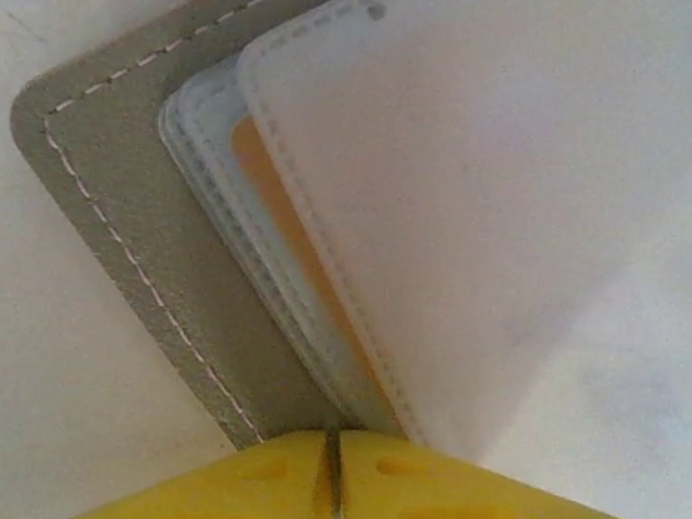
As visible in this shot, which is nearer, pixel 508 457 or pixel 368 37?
pixel 368 37

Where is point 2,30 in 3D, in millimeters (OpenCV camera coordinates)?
(-35, -24, 71)

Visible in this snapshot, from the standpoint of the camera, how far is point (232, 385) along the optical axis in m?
0.09

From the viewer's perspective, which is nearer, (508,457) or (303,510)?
(303,510)

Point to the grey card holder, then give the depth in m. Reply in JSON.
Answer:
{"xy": [128, 217], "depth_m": 0.078}

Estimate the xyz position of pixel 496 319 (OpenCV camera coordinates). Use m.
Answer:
(0.018, 0.007, 0.086)

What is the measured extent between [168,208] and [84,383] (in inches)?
0.99

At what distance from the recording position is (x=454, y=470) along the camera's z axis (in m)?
0.08

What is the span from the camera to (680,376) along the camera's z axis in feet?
0.31

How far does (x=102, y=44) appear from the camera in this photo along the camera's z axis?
0.240 ft

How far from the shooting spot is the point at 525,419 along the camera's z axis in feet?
0.30

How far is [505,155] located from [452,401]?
31mm

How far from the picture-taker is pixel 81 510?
0.302 ft

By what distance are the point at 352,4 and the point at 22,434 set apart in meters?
0.06

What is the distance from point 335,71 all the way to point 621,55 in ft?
0.11

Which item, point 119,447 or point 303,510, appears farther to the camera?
point 119,447

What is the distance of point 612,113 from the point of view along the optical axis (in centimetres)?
8.0

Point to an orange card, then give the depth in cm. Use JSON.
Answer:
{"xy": [283, 217], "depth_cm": 7.7}

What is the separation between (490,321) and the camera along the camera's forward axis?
8.6cm
